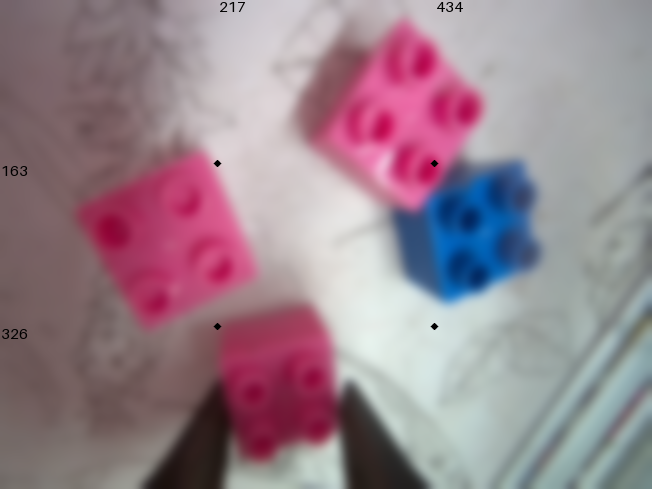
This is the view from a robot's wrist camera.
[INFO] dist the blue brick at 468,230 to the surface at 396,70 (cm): 4
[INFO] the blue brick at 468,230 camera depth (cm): 8
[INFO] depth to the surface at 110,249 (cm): 5
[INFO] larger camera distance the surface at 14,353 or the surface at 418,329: surface at 418,329
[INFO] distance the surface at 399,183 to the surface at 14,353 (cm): 12
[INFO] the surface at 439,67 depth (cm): 7
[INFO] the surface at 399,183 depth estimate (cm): 7
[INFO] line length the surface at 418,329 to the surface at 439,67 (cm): 8
